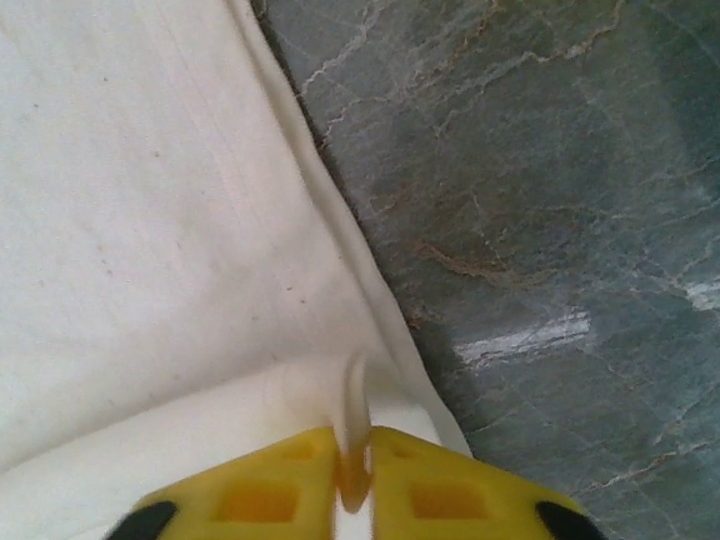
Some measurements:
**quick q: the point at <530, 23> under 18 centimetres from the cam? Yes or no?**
yes

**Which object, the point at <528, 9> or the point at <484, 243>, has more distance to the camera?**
the point at <484, 243>

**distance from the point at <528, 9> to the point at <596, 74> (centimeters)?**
1.7 centimetres

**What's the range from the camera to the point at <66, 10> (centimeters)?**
10.7 centimetres

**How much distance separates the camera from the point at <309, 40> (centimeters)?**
9.8 centimetres

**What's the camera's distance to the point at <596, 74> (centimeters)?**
8.8 centimetres

